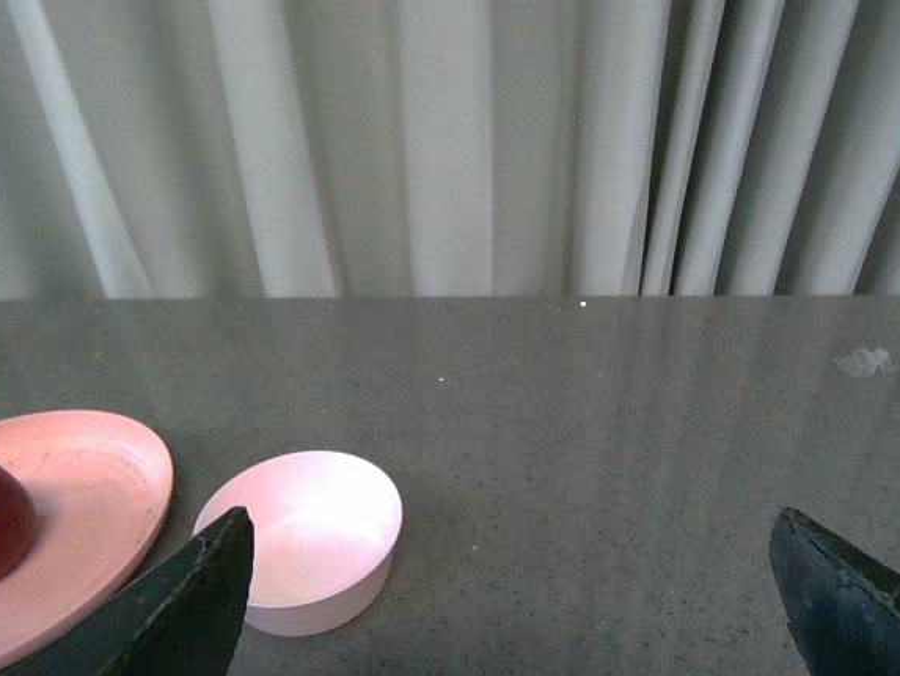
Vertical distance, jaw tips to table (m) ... 0.234
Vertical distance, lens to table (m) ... 0.307
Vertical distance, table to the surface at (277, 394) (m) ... 0.000
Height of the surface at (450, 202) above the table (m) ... 0.111
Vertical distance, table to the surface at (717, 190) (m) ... 0.130
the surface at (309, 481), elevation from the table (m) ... 0.027
